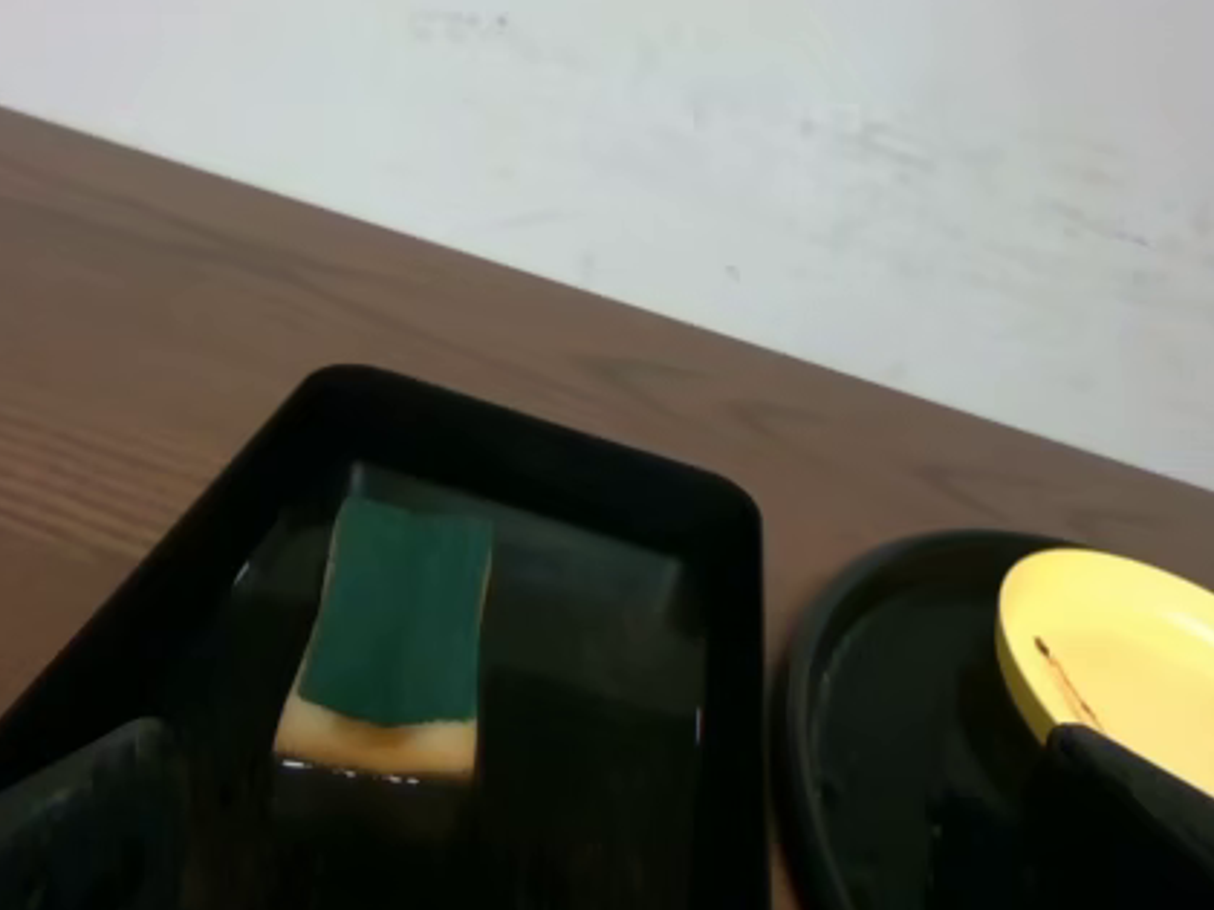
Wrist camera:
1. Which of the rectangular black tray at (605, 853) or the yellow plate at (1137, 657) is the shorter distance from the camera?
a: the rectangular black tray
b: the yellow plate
a
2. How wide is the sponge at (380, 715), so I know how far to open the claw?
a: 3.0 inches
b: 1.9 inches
b
